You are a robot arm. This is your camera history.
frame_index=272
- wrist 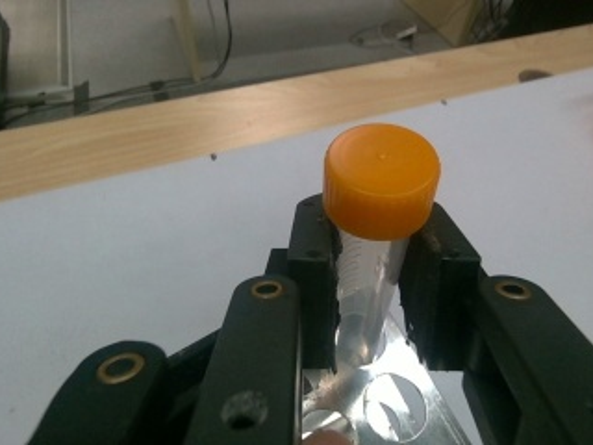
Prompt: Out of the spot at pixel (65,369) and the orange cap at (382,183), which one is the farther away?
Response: The spot at pixel (65,369) is the farther one.

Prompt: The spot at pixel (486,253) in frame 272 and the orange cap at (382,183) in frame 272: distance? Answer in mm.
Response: It comes to 191 mm.

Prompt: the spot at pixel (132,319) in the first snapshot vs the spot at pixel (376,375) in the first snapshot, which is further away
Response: It would be the spot at pixel (132,319) in the first snapshot.

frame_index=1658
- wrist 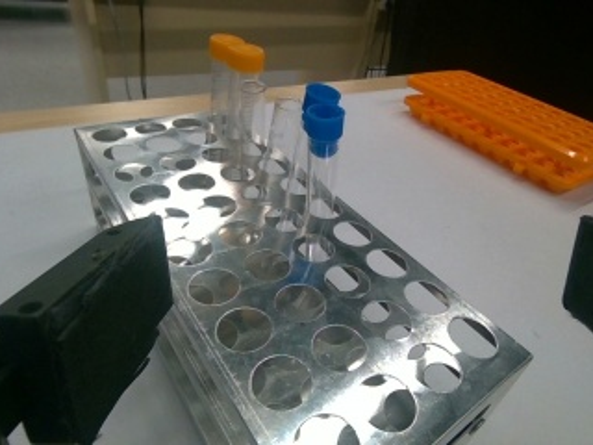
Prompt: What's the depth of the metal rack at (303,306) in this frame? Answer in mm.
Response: 154 mm from the camera.

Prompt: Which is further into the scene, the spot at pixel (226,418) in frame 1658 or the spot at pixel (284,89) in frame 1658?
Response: the spot at pixel (284,89) in frame 1658

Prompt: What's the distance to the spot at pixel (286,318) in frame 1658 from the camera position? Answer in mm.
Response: 149 mm from the camera.

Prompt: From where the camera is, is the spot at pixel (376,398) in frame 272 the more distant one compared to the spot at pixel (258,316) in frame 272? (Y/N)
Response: Y.

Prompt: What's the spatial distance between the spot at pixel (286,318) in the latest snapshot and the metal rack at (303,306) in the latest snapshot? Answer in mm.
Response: Roughly 9 mm in a straight line.

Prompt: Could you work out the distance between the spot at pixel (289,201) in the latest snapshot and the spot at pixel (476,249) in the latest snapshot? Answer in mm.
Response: I get 183 mm.

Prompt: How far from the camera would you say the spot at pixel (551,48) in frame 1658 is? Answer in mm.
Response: About 1131 mm.

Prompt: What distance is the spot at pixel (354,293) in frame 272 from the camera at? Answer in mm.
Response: That's 96 mm.

